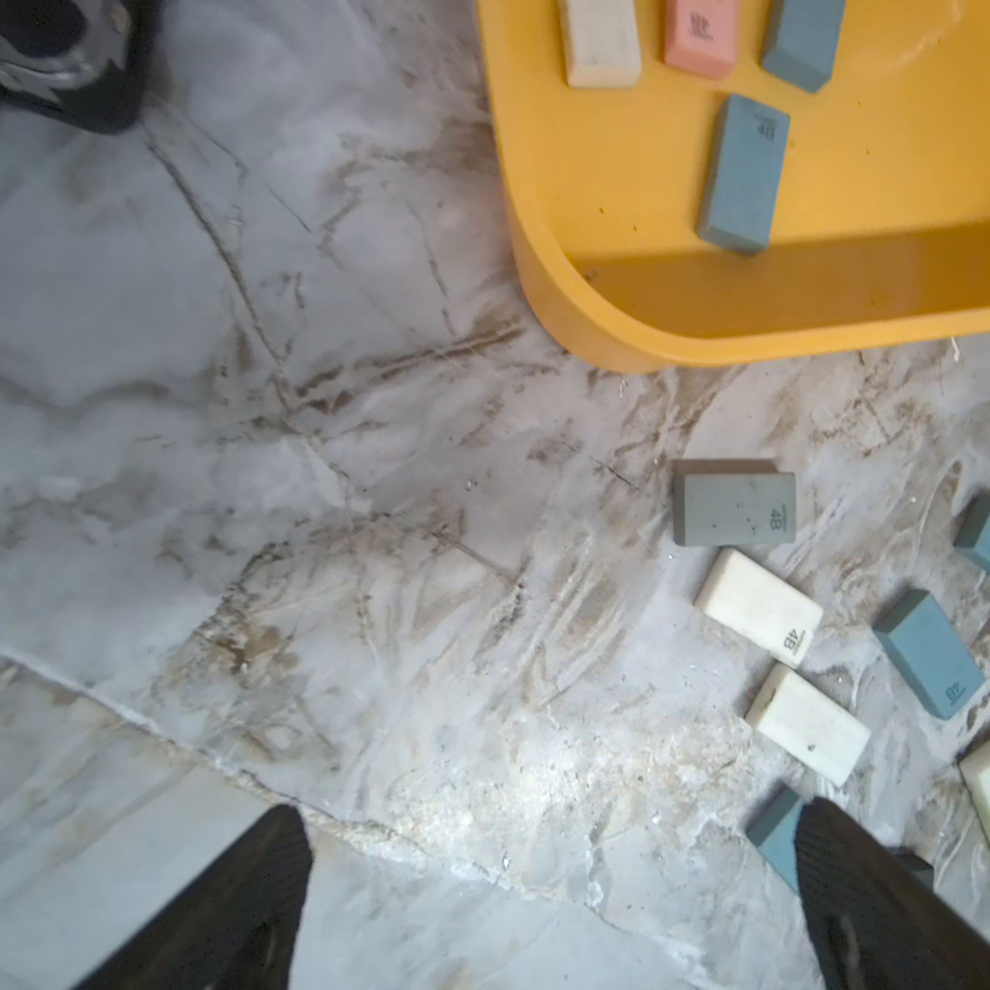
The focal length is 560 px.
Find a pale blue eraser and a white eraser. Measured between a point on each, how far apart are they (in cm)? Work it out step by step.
Pale blue eraser: at (751, 129), depth ≈ 19.2 cm
White eraser: at (745, 596), depth ≈ 20.1 cm
Difference in the image plane ≈ 15.2 cm
Depth difference = 20.1 - 19.2 = 0.9 cm
Straight-line distance = √(difference in the image plane² + depth difference²) = √(15.2² + 0.9²) = 15.2 cm
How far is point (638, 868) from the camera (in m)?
0.21
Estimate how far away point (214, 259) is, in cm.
17.4
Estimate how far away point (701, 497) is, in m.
0.20
